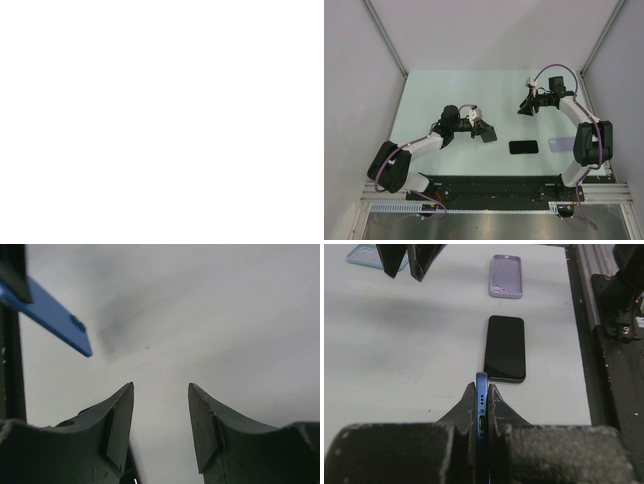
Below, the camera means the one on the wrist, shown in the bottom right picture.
- What's the distance between the light blue case at 366,255 and the black phone at 505,346, in cm? Leave out the unit.
= 45.4
- What's the distance between the blue phone at 481,414 and the lilac case at 506,276, in cm? Leave out the unit.
= 43.2
- What's the distance between pixel 495,256 and pixel 491,279, in cm? Leave out the unit.
= 10.0
- What's the distance between pixel 473,373 and pixel 581,296, in cm? Leave out the unit.
= 33.0
- What's the distance between pixel 483,326 and pixel 495,422, in cm? Leave out the unit.
= 32.2
